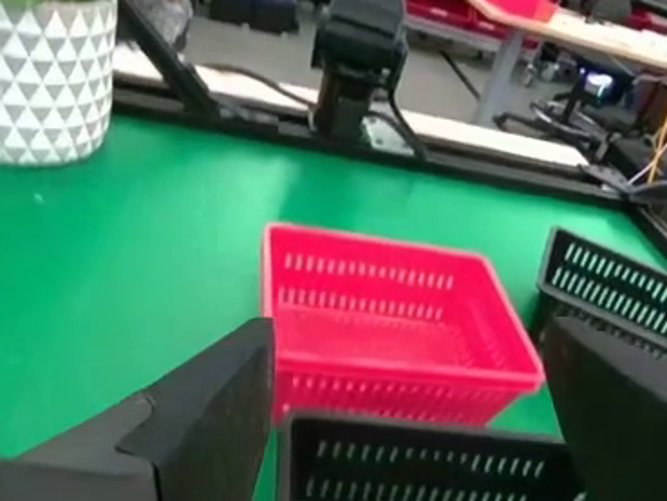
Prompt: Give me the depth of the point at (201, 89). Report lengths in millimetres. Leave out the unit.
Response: 555

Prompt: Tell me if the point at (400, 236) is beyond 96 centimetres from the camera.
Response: no

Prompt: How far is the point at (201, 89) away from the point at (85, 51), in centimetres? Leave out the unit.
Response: 13.7

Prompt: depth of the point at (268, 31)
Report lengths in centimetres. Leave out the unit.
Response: 363.9

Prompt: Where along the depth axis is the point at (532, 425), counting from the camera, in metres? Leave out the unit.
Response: 0.363

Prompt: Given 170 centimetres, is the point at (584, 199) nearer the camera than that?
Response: yes

